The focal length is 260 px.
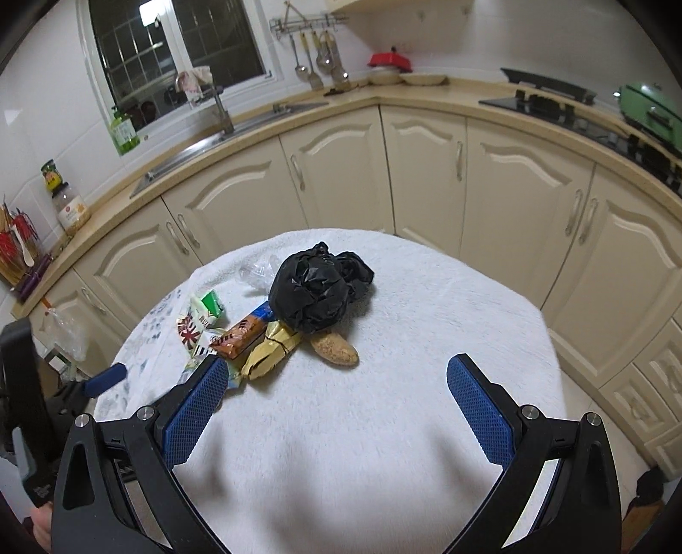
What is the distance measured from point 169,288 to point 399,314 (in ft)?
2.868

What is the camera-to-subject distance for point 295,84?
3.671 feet

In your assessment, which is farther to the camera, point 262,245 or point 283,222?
point 283,222

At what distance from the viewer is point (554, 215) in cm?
52.7

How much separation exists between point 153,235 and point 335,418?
81.7cm

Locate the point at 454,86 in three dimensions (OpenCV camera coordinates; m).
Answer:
(0.537, -0.891, 0.911)

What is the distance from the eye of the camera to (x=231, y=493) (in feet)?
0.496

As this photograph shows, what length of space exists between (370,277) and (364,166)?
0.855 m

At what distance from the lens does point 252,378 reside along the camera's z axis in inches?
8.47

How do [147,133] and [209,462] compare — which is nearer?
[209,462]

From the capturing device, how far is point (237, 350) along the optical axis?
0.727ft

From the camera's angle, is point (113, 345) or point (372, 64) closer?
point (113, 345)

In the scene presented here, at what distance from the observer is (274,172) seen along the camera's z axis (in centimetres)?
81.6

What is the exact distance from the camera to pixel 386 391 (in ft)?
0.663

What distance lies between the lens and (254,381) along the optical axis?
0.230m

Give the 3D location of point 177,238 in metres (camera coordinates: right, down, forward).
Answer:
(-0.538, -0.130, 0.746)

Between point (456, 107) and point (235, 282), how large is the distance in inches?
29.41

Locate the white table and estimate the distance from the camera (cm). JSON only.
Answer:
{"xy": [427, 298], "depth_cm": 25.9}
